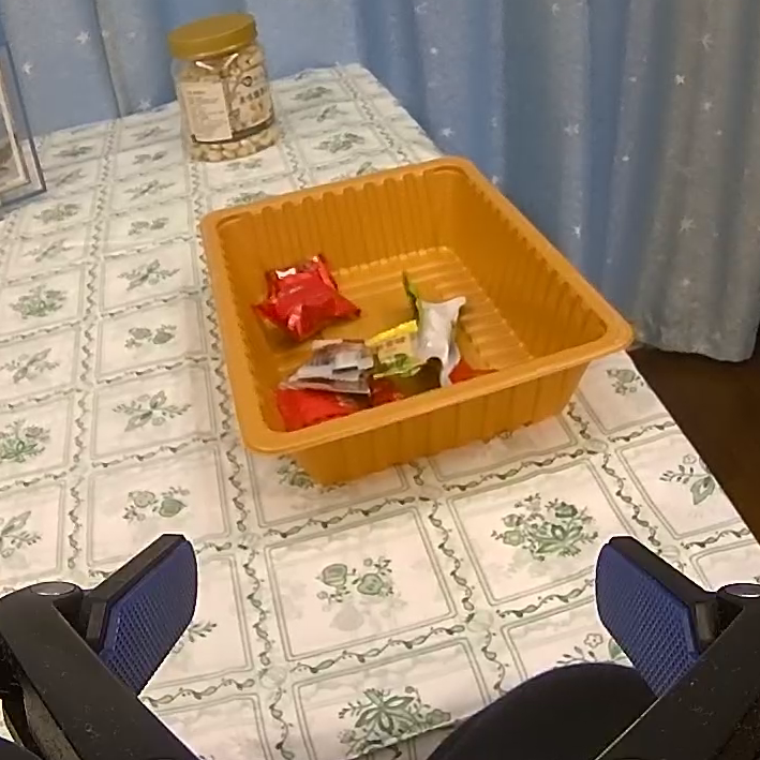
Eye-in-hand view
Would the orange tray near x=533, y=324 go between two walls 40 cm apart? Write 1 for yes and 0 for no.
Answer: 1
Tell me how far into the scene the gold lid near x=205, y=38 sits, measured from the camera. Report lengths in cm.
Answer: 76 cm or so.
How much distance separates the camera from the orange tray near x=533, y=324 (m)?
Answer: I'd say 0.52 m.
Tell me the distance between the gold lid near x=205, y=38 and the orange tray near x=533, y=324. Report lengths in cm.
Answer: Looks like 48 cm.
